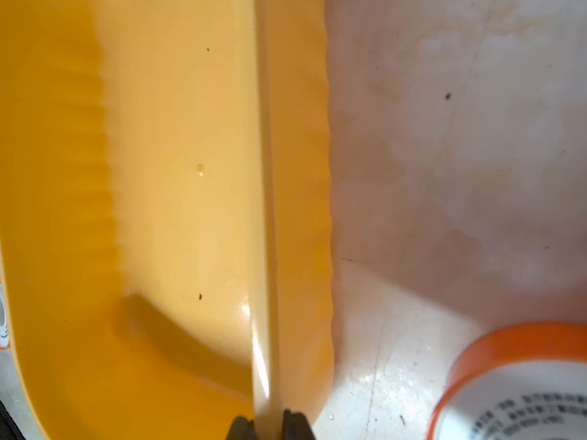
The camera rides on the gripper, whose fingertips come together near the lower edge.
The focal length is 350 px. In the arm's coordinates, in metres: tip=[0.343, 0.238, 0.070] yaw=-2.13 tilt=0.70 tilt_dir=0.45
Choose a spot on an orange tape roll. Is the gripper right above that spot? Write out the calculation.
Orange tape roll: pixel (548, 382)
Where the gripper would land: (314, 393)
Offset right in the picture: about 0.060 m
Offset up in the picture: about 0.019 m
Picture right, in the arm's axes = (cos(yaw), sin(yaw)) = (cos(-2.13), sin(-2.13)) = (-0.531, -0.848)
Picture up, in the arm's axes = (-sin(yaw), cos(yaw)) = (0.848, -0.531)
Move = offset right * picture right + offset up * picture up = 0.060 * (-0.531, -0.848) + 0.019 * (0.848, -0.531) = (-0.016, -0.061) m
New position = tip + move = (0.343, 0.238) + (-0.016, -0.061) = (0.327, 0.177) m
Length of the move = sqrt((-0.016)^2 + (-0.061)^2) = 0.063 m
Lined up (within 0.02 m)? 0.063 >= 0.02, so no
